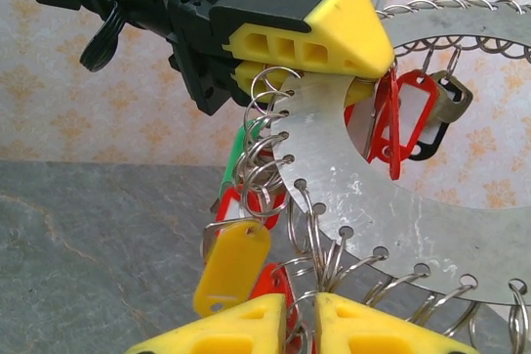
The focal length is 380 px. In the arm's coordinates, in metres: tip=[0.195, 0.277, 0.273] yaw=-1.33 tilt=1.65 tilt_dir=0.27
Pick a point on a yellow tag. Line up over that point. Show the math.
Yellow tag: pixel (231, 264)
Where the gripper would land: below the image
Offset right in the image ≈ -0.019 m
Offset up in the image ≈ 0.053 m
Image right, in the arm's axes = (cos(yaw), sin(yaw)) = (cos(-1.33), sin(-1.33)) = (0.238, -0.971)
Image up, in the arm's axes = (-sin(yaw), cos(yaw)) = (0.971, 0.238)
Move = offset right · image right + offset up · image up = -0.019 · (0.238, -0.971) + 0.053 · (0.971, 0.238) = (0.047, 0.031) m
Target = tip + move = (0.195, 0.277) + (0.047, 0.031) = (0.242, 0.308) m
Distance to move = √(0.047² + 0.031²) = 0.056 m
Lined up to begin with (within 0.02 m)? 0.056 ≥ 0.02, so no
